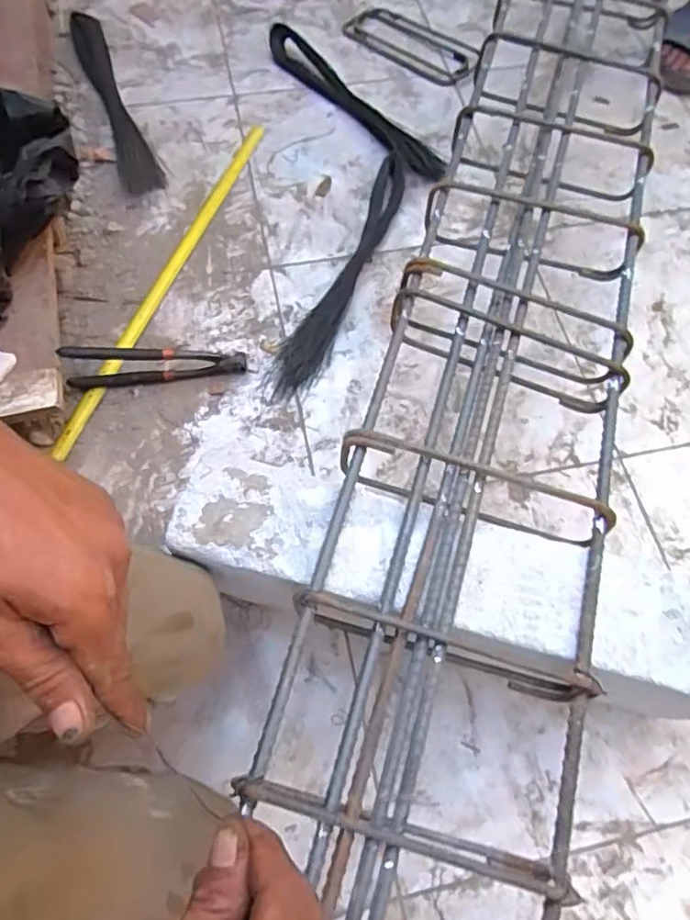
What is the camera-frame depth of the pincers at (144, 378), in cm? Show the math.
Opposite edges: (59, 356), (246, 356)
True span across the line of sight ≈ 24.7 cm
Apparent span = 246 - 59 = 187 px
Focal length ≈ 590 px
Distance = focal length · true span / apparent span = 590 · 24.7 / 187 = 77.9 cm
